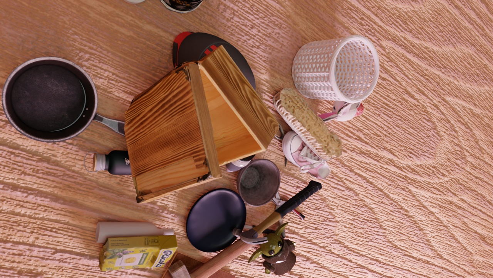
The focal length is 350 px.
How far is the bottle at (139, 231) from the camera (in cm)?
92.9
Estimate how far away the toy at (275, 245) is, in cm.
114.8
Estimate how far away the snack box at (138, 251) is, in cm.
91.3
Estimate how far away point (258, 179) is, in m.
1.04
